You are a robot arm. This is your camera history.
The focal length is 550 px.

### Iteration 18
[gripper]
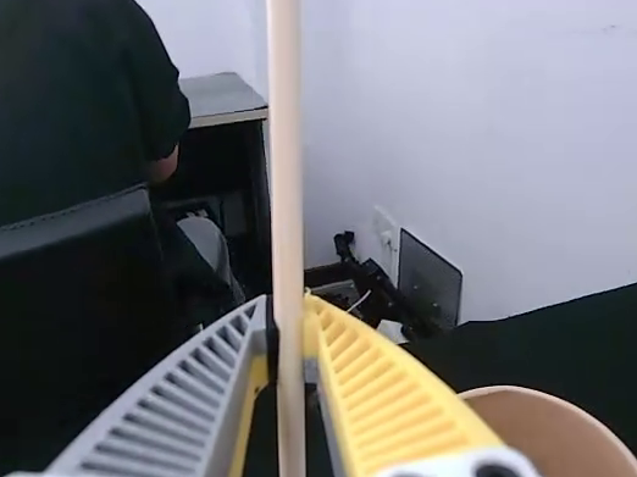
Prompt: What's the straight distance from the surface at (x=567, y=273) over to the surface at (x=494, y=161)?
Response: Measured point to point, the surface at (x=567, y=273) and the surface at (x=494, y=161) are 23cm apart.

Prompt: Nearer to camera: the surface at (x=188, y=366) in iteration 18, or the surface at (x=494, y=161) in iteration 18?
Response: Weighing the surface at (x=188, y=366) in iteration 18 against the surface at (x=494, y=161) in iteration 18 for camera distance, the nearer is the surface at (x=188, y=366) in iteration 18.

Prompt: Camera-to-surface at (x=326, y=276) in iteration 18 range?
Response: The range from the camera to the surface at (x=326, y=276) in iteration 18 is 174cm.


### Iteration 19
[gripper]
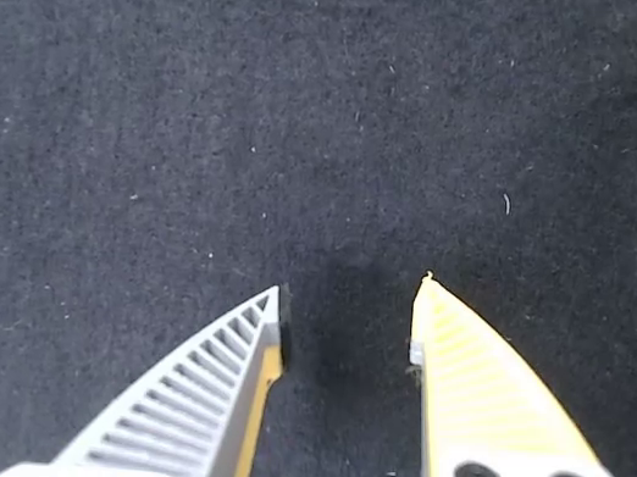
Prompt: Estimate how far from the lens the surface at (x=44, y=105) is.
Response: The surface at (x=44, y=105) sits 16cm from the camera.

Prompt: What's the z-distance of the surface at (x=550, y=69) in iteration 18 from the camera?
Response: The image puts the surface at (x=550, y=69) in iteration 18 at a depth of 80cm.

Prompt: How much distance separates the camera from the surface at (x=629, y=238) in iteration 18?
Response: The camera is separated from the surface at (x=629, y=238) in iteration 18 by 76cm.

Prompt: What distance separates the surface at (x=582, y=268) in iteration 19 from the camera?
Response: The surface at (x=582, y=268) in iteration 19 appears at a camera distance of 14cm.

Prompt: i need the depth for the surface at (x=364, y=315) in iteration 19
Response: Measured from the camera, the surface at (x=364, y=315) in iteration 19 is 14cm away.

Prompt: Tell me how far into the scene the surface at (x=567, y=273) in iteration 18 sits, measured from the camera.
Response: The surface at (x=567, y=273) in iteration 18 lies at roughly 89cm from the camera.

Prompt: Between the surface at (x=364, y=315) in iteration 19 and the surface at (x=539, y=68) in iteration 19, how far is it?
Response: The real-world distance between the surface at (x=539, y=68) in iteration 19 and the surface at (x=364, y=315) in iteration 19 is approximately 8cm.

